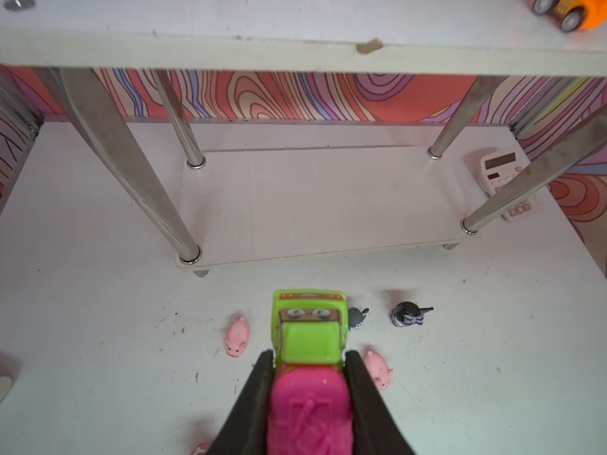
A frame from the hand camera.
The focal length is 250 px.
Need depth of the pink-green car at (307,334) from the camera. Estimated at 3.3 in.
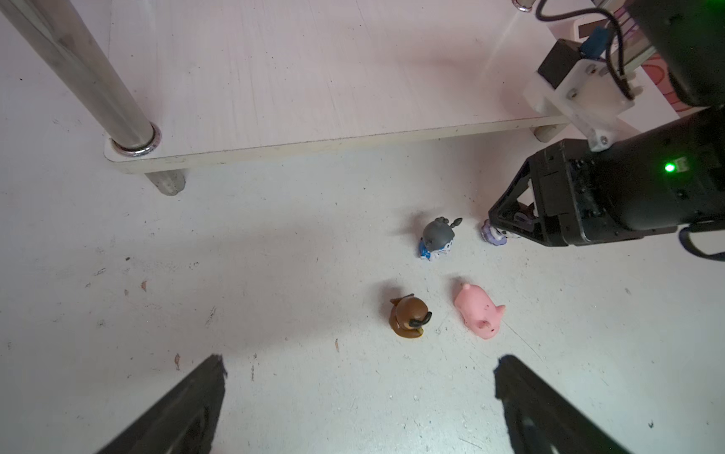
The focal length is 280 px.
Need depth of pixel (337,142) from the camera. Estimated at 9.5 in.
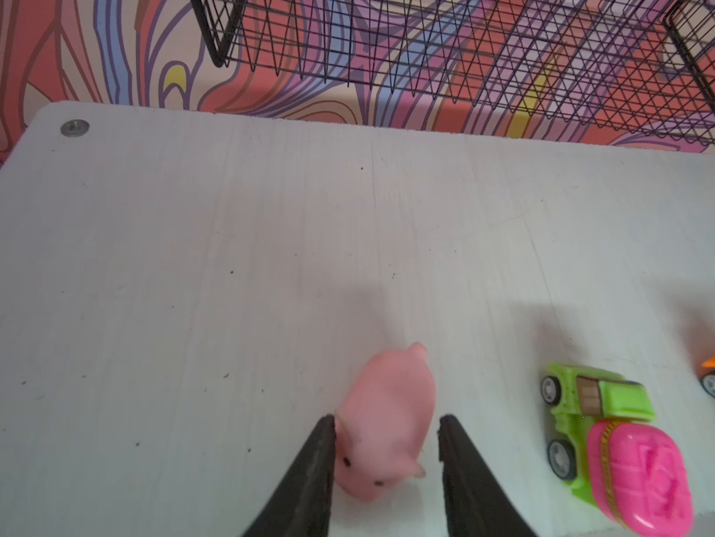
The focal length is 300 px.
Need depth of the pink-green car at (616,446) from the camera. Estimated at 3.6 in.
